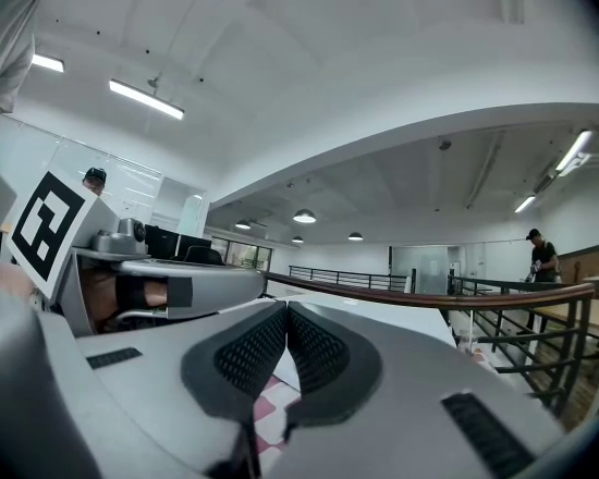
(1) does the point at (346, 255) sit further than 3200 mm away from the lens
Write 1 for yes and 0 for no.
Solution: 1
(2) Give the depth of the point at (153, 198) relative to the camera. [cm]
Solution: 230.6 cm.
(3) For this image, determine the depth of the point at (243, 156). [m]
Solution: 2.685 m.
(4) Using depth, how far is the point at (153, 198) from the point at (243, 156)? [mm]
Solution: 1878 mm.
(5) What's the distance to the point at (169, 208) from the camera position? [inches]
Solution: 108.9 in.
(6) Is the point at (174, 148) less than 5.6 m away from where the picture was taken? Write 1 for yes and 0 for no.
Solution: 1
